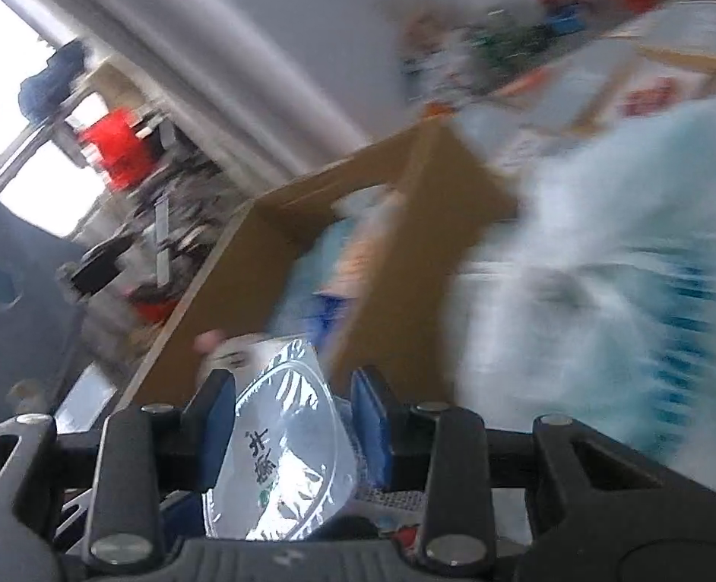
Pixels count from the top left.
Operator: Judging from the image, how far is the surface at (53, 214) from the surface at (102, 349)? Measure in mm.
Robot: 754 mm or so.
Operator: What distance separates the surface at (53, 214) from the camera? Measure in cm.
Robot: The surface at (53, 214) sits about 260.7 cm away.
